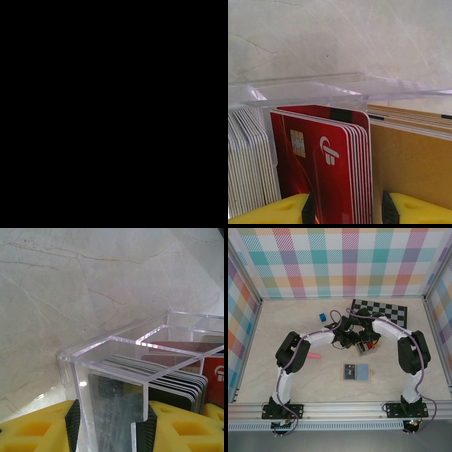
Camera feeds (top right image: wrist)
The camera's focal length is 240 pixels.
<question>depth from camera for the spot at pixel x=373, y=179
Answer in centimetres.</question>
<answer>about 8.9 centimetres</answer>
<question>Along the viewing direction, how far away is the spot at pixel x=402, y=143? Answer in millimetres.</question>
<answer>about 78 millimetres</answer>
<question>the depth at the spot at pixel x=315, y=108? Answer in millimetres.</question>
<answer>about 100 millimetres</answer>
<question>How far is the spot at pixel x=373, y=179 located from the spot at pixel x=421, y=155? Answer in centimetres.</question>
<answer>about 2.3 centimetres</answer>
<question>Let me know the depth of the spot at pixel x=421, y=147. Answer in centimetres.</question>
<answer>about 7.4 centimetres</answer>
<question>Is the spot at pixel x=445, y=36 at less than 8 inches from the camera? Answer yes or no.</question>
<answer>yes</answer>
